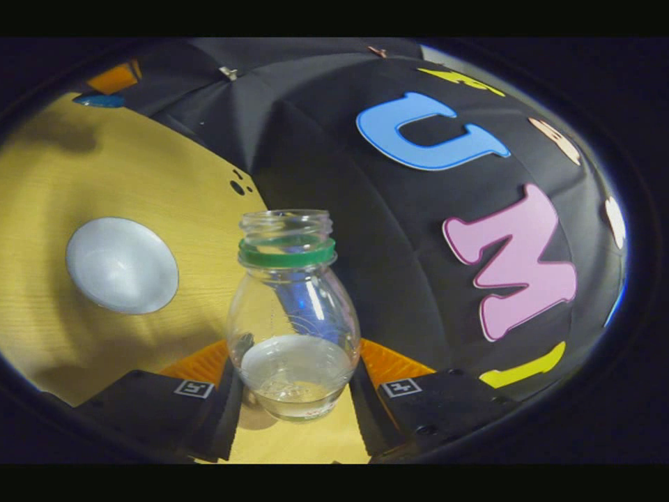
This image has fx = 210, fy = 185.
The camera sees point (295, 246) at a depth of 8 cm.
Point (378, 279) has a depth from the camera of 45 cm.
Point (293, 310) appears at a camera distance of 8 cm.
From the lens, point (277, 120) is about 50 cm away.
In camera coordinates, point (145, 390) has a depth of 4 cm.
